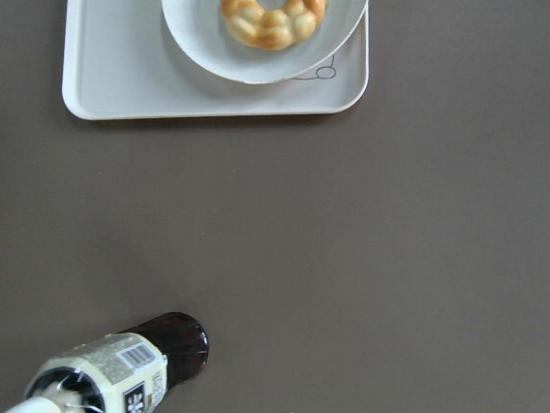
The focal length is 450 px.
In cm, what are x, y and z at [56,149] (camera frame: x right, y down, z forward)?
(-22.7, -5.9, 46.0)

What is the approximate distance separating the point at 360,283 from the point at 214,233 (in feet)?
0.469

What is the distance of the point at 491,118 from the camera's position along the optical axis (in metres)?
0.394

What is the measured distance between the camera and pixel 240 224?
42.3 cm

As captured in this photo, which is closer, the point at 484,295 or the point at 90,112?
the point at 484,295

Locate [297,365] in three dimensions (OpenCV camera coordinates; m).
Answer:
(0.020, 0.142, 0.405)

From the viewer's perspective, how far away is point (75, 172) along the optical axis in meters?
0.455

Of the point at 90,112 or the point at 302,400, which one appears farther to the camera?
the point at 90,112

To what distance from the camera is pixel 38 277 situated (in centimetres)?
45.2

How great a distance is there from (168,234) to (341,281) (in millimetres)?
171

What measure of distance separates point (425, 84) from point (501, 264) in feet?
0.556

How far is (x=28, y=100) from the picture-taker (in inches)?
18.52

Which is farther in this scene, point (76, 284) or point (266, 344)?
point (76, 284)

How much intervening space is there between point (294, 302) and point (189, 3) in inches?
12.19

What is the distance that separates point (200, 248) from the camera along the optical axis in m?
0.427

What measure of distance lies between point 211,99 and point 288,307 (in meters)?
0.212

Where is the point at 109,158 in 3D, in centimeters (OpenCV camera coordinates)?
(-16.7, -4.9, 45.0)

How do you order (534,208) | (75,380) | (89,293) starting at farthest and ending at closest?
(89,293), (534,208), (75,380)

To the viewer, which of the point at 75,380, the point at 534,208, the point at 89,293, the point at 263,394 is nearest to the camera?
the point at 75,380

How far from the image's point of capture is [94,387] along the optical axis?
0.253 m

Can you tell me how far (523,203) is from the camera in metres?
0.385

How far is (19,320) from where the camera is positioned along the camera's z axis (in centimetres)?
45.2

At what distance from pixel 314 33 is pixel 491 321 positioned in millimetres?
299
